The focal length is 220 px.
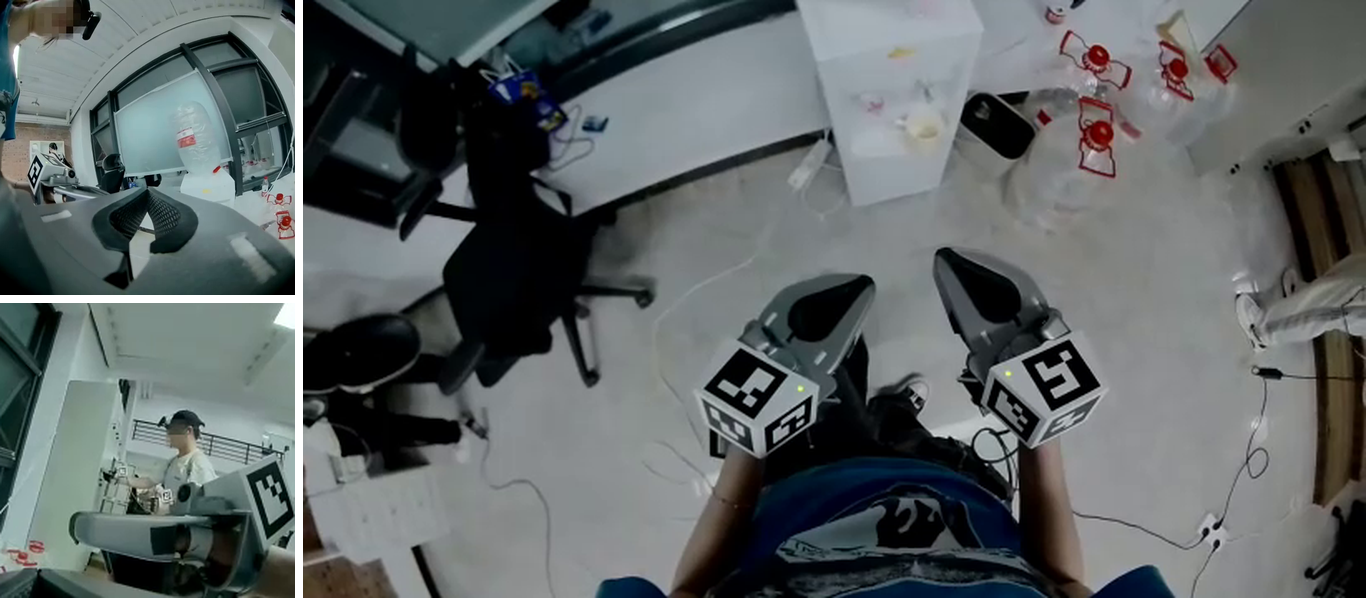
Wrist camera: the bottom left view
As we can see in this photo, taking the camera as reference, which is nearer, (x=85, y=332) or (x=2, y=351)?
(x=2, y=351)

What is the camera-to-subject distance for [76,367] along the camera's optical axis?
5.995ft

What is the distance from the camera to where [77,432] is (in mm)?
1590

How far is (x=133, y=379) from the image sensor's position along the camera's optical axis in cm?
318.4

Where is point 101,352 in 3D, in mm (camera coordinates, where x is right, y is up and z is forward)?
(-485, 1202, 2562)

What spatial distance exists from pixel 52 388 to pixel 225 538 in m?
1.801

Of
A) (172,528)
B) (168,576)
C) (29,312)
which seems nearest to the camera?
(172,528)

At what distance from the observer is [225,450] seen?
7.662 metres

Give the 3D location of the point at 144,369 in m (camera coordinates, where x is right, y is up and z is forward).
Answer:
(-0.002, 1.114, 3.099)

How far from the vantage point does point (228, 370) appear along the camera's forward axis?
10.227ft

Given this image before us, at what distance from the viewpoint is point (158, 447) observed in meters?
7.280

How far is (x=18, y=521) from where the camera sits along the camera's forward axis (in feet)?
4.622

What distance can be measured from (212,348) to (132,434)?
16.277 ft

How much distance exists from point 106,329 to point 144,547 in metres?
2.697

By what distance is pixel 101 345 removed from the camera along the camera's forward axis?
249.7 centimetres

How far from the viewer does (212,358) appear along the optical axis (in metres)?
2.899

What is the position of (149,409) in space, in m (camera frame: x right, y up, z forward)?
(0.099, 1.339, 7.557)

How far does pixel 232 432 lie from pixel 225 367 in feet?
15.331

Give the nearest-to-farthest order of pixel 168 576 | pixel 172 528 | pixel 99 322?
pixel 172 528
pixel 168 576
pixel 99 322

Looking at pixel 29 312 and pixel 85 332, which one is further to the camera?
pixel 85 332

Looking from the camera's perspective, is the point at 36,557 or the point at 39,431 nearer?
the point at 36,557

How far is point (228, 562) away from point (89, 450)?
4.875ft

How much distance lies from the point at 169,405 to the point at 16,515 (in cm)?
666.4
